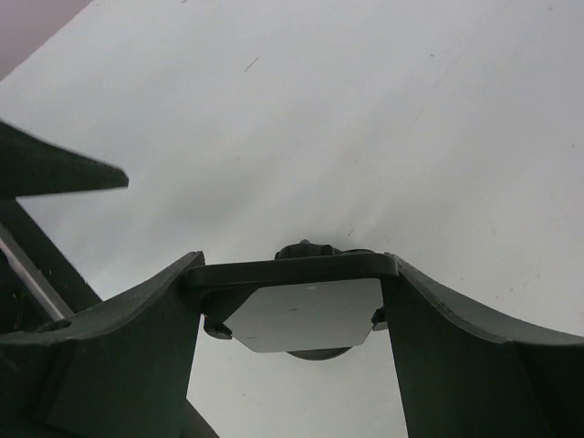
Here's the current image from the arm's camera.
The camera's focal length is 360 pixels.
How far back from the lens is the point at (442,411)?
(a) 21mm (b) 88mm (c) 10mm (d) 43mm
(b)
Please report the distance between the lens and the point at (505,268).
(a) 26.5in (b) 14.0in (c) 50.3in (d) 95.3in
(b)
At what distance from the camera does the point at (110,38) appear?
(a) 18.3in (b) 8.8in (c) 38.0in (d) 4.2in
(a)
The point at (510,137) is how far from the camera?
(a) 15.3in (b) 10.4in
(a)
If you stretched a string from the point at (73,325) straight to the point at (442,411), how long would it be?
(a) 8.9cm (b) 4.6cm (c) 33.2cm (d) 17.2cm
(a)
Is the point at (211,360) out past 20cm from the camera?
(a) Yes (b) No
(a)
